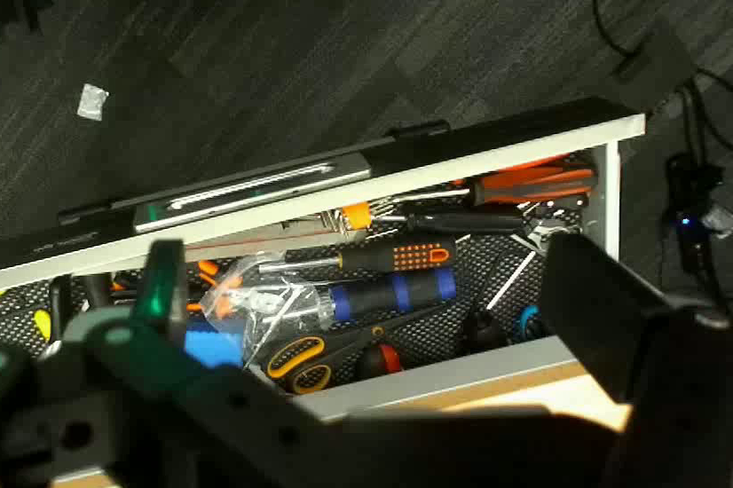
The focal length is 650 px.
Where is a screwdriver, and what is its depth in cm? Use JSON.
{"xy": [411, 253], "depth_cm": 62.5}
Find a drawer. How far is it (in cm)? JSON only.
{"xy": [206, 213], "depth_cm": 56.4}
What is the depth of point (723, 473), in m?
0.076
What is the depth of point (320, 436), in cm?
7.8
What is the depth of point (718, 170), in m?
1.452
